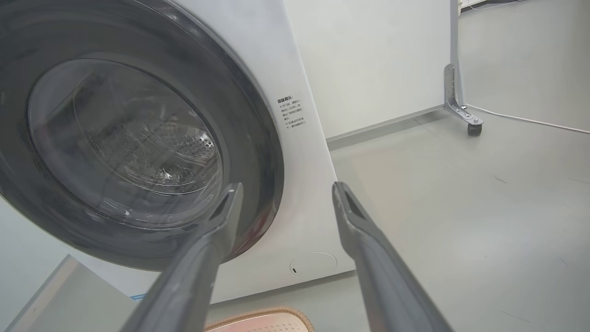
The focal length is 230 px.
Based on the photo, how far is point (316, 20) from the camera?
793mm

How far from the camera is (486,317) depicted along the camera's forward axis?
17.60 inches

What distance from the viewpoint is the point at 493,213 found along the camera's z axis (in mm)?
618

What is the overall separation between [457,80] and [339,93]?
0.486m

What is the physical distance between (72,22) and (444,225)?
852 millimetres

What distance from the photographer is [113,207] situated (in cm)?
45.1

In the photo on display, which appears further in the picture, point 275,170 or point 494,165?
point 494,165

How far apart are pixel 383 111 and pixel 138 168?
3.027ft

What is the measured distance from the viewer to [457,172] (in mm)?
778

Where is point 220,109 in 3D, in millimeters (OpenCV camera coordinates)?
(-106, -106, 319)

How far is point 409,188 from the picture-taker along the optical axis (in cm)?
79.7

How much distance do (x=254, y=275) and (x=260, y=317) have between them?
0.129 meters

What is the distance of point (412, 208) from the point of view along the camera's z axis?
0.726 m

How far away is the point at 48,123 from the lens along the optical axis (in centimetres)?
34.5

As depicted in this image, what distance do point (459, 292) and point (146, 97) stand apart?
2.370 ft

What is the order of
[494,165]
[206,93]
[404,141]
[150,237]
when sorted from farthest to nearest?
[404,141] > [494,165] > [150,237] > [206,93]

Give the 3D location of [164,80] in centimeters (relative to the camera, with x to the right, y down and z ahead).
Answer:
(-17.9, -14.3, 30.6)

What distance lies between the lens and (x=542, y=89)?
3.153ft

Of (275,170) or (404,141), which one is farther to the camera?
(404,141)

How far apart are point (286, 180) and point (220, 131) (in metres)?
0.139

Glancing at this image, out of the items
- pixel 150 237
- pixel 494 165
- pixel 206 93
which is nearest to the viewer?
pixel 206 93

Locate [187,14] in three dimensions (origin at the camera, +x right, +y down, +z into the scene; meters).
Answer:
(-0.128, -0.201, 0.262)

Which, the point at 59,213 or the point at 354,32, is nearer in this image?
the point at 59,213
